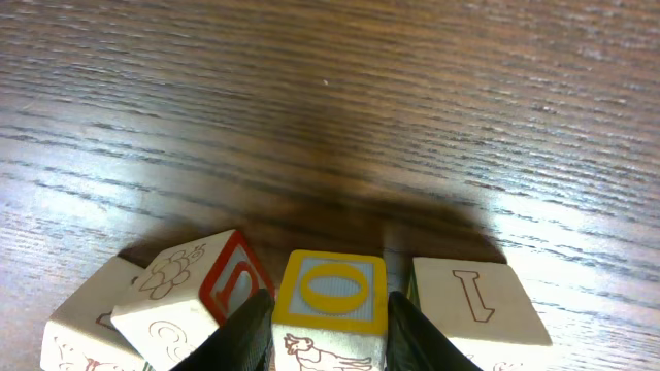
**Question:** Range to the point at x=658, y=227? Reply in plain English.
**Answer:** Close to 9.3cm.

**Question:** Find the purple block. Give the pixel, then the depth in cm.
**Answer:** I can't see the purple block here.

**Question:** Along the viewing direction, how far away is the tilted red-framed block? Reply in plain English.
**Answer:** The depth is 8.6cm.

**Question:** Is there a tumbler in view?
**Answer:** no

**Question:** What distance separates the point at x=251, y=169 from the camera? Reply in plain English.
**Answer:** Approximately 10.0cm.

